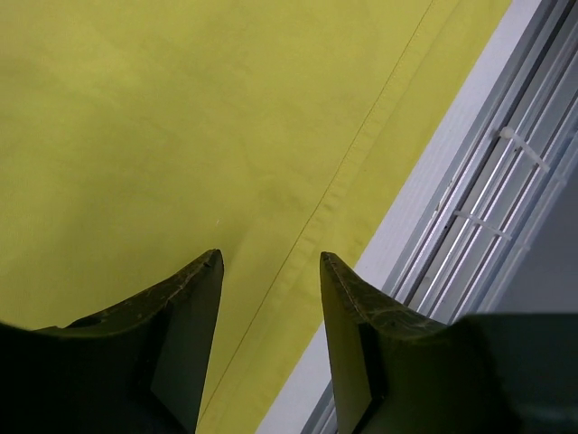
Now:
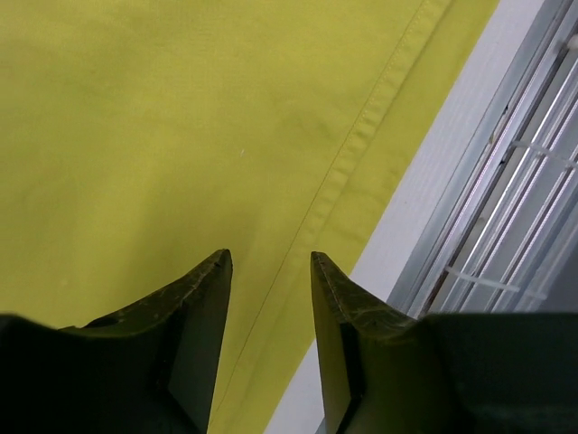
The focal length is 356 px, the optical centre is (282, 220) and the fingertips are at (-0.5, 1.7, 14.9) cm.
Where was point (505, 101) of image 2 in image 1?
[451, 176]
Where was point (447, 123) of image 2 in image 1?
[405, 195]
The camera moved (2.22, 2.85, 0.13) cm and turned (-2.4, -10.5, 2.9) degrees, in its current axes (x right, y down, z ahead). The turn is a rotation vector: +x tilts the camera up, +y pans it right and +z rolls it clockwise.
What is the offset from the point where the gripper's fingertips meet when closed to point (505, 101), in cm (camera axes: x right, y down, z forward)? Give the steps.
Same point in image 1: (451, 176)
Lens distortion: small
Corrected for the turn = (451, 176) rotated by (2.4, 10.5, -2.9) degrees = (538, 143)
Shift in y = 143 - 101 = 42 px
Pixels from centre = 143 - 220 = -77 px
Depth = (focal length × move down - pixels from centre × move ahead) / shift = (356 × 2.85 - (-77) × 0.13) / 42 = (1014.6 - (-10.01)) / 42 = 1024.61 / 42 = 24.4 cm
Right of the camera ≈ 15.6 cm
Down from the camera ≈ -8.2 cm
Offset = (right, down, depth) - fingertips = (15.6, -8.2, 24.4) - (-0.5, 1.7, 14.9) = (16.1, -9.9, 9.5) cm
If I closed now, would that point be between the fingertips? no
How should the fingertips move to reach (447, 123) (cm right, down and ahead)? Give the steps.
Same point in image 1: (405, 195)
Lens distortion: small
Corrected for the turn = (405, 195) rotated by (2.4, 10.5, -2.9) degrees = (483, 169)
Shift in y = 169 - 123 = 46 px
Pixels from centre = 169 - 220 = -51 px
Depth = (focal length × move down - pixels from centre × move ahead) / shift = (356 × 2.85 - (-51) × 0.13) / 46 = (1014.6 - (-6.63)) / 46 = 1021.23 / 46 = 22.2 cm
Right of the camera = (x - centre x) × depth / focal length = (447 - 282) × 22.2 / 356 = 10.3 cm
Down from the camera = (y - centre y) × depth / focal length = (123 - 220) × 22.2 / 356 = -6.0 cm
Offset = (right, down, depth) - fingertips = (10.3, -6.0, 22.2) - (-0.5, 1.7, 14.9) = (10.8, -7.7, 7.3) cm
If I closed now, would that point be between the fingertips? no
